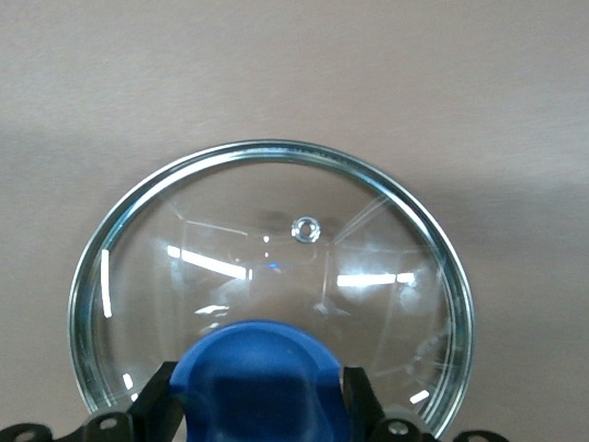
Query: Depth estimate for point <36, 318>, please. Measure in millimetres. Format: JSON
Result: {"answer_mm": 191}
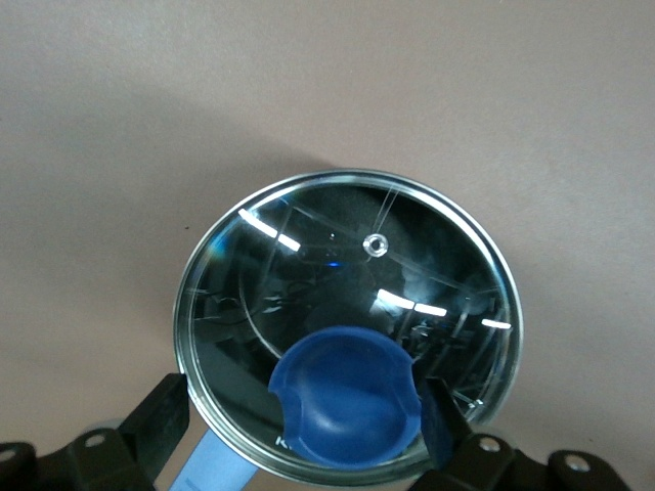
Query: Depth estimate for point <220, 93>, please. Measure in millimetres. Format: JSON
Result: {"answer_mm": 250}
